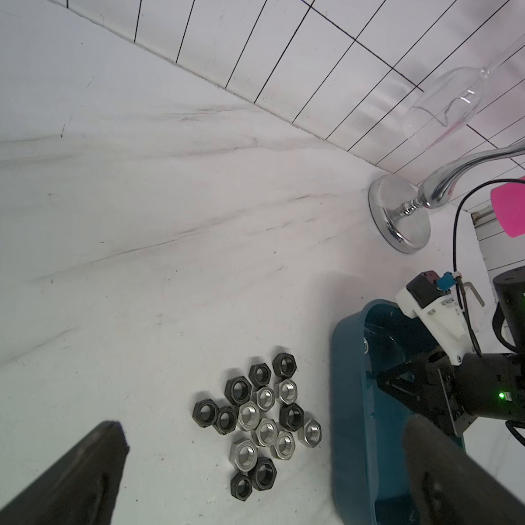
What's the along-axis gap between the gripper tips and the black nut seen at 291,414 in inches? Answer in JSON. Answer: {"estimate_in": 6.2}
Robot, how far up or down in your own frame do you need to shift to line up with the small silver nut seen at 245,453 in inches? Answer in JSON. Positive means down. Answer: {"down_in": 7.7}
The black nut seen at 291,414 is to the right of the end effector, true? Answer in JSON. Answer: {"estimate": true}
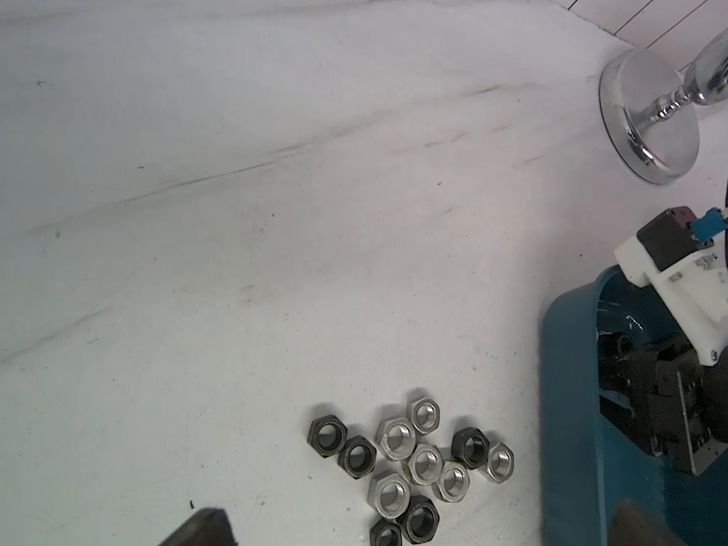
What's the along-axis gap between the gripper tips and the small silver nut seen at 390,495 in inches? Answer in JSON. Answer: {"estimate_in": 4.5}
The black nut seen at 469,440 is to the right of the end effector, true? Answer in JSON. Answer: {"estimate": true}
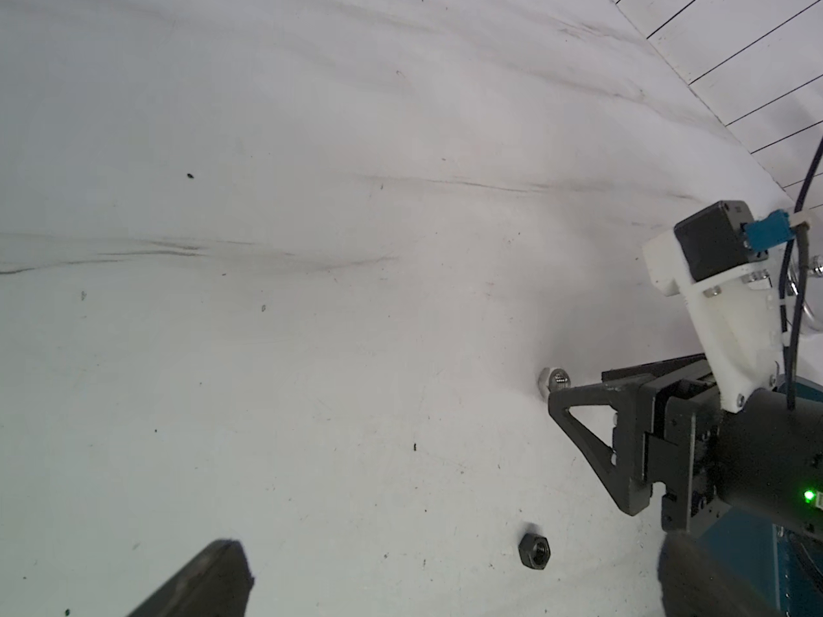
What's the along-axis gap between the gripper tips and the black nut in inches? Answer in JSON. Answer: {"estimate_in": 4.7}
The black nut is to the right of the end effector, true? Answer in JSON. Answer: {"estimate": true}
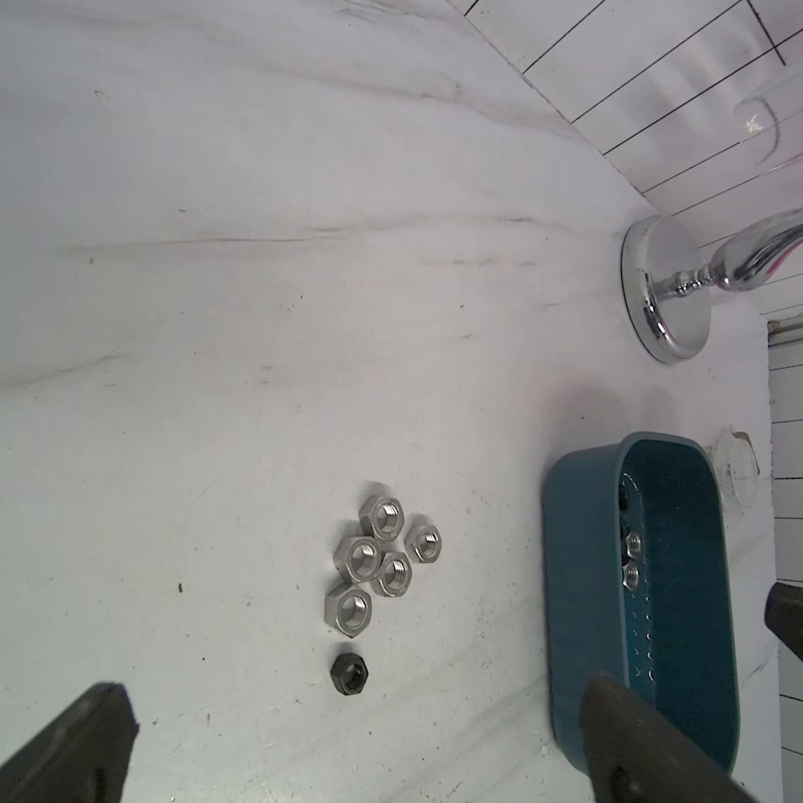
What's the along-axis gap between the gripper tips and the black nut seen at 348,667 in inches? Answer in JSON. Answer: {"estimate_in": 4.6}
